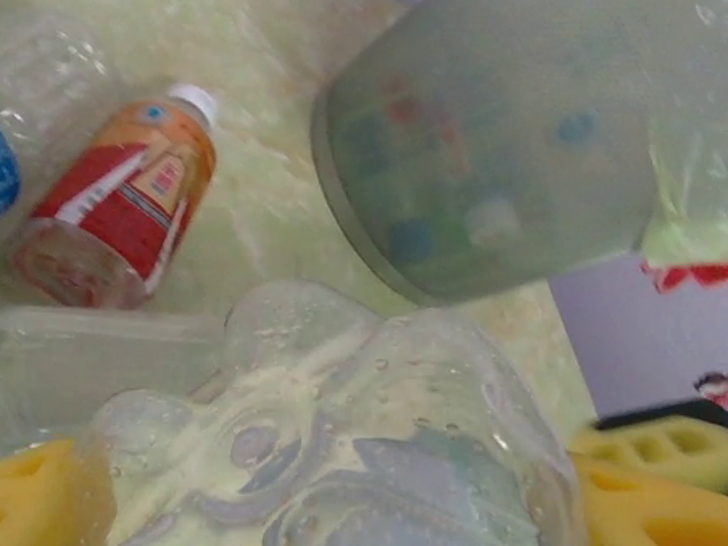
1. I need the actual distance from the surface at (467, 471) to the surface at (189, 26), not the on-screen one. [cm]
40.0 cm
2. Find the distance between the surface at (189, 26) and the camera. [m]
0.402 m
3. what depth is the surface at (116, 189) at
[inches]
9.8 in
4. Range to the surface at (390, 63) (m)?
0.423 m
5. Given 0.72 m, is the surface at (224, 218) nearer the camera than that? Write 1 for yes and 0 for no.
1
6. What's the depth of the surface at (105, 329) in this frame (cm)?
22.8 cm
